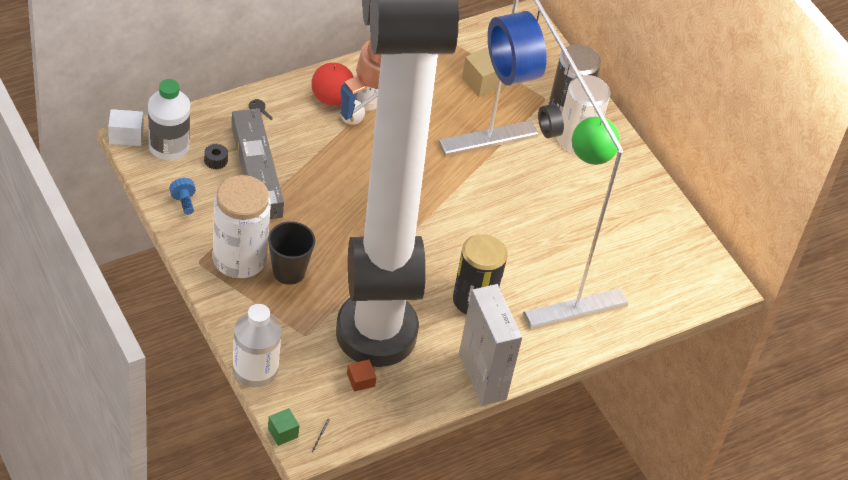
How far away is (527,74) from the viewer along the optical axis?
270.0 cm

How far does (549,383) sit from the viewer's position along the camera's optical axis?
2.712m

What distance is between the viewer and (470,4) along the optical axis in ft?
13.666

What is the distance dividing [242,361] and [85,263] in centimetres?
45.1

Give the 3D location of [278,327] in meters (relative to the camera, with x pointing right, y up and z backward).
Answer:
(-0.202, -0.121, -2.600)

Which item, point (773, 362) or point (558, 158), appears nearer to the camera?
point (558, 158)

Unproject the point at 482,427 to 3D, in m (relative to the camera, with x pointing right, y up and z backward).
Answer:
(0.108, -0.346, -3.467)

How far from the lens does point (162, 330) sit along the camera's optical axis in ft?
11.569

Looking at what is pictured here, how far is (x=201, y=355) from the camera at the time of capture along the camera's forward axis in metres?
3.500

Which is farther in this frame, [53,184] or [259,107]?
[259,107]

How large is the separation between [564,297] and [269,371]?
47.3cm

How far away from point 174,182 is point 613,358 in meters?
0.708

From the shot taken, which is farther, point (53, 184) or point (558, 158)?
point (558, 158)

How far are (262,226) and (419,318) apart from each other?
27.1 centimetres

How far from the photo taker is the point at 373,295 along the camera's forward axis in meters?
2.580

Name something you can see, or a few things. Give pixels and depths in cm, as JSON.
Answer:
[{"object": "jar", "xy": [241, 226], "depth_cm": 266.8}, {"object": "bottle", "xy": [256, 347], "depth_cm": 257.9}]

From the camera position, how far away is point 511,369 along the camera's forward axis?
2622 millimetres

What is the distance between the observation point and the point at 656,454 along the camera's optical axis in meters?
3.368
